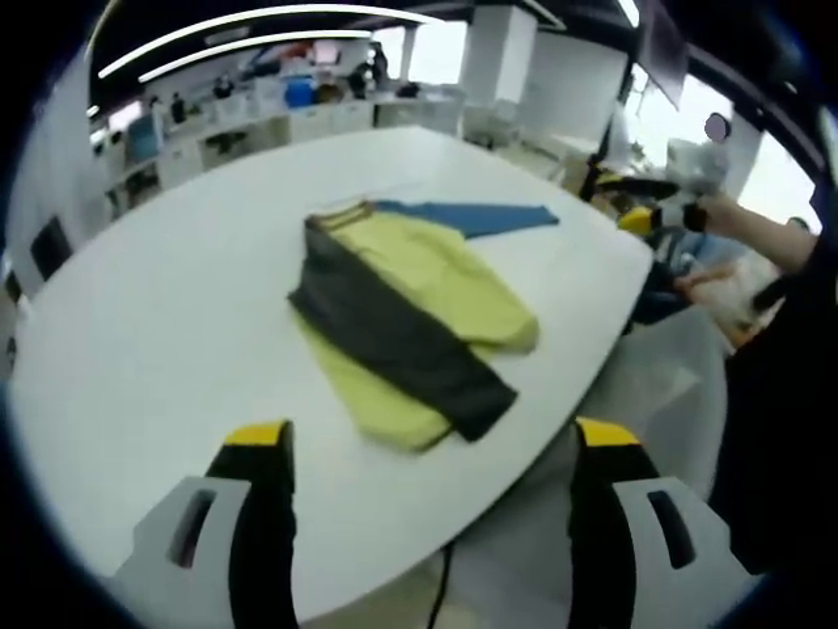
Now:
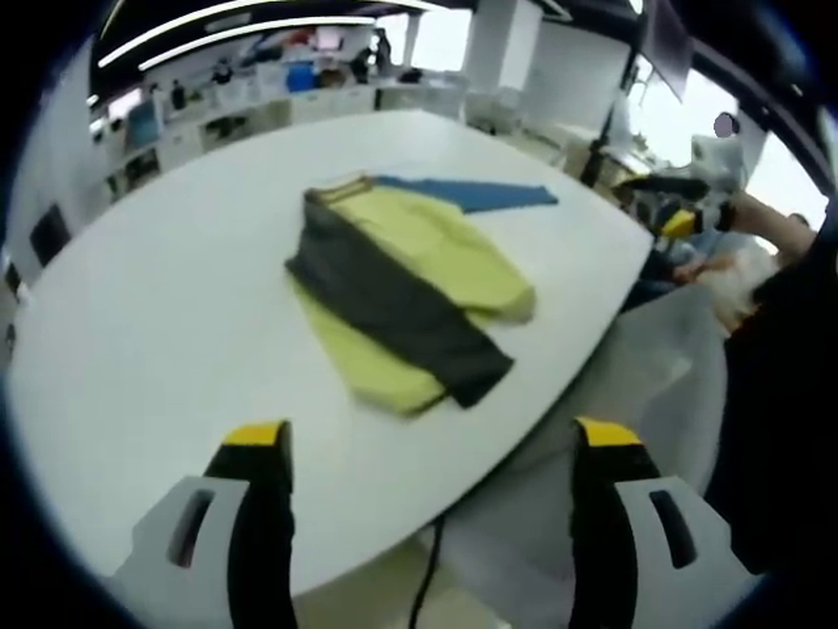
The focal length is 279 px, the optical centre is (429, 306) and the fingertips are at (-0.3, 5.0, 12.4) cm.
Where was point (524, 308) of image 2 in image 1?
[528, 339]
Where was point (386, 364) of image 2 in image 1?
[393, 403]
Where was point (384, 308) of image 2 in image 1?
[388, 344]
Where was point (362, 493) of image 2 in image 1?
[372, 525]
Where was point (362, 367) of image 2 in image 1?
[369, 407]
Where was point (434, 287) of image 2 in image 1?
[438, 321]
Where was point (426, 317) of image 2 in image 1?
[431, 353]
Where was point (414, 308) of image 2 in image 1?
[419, 343]
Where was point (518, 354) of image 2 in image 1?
[522, 386]
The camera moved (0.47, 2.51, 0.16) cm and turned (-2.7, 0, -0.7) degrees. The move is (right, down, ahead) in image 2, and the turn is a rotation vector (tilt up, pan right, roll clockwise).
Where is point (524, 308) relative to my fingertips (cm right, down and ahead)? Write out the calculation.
Match in image 1: (528, 339)
Lens distortion: too large to triangulate
Estimated depth ≈ 33.7 cm
Right of the camera ≈ 12.0 cm
Down from the camera ≈ 0.2 cm
Offset = (right, down, depth) - fingertips = (12.0, 0.2, 33.7) - (-0.3, 5.0, 12.4) = (12.3, -4.8, 21.3) cm
Is that point where the fingertips would close? no
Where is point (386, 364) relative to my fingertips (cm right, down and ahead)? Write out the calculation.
Match in image 1: (393, 403)
Lens distortion: too large to triangulate
Estimated depth ≈ 27.0 cm
Right of the camera ≈ -4.2 cm
Down from the camera ≈ 5.8 cm
Offset = (right, down, depth) - fingertips = (-4.2, 5.8, 27.0) - (-0.3, 5.0, 12.4) = (-3.9, 0.8, 14.6) cm
Is that point where the fingertips would close? no
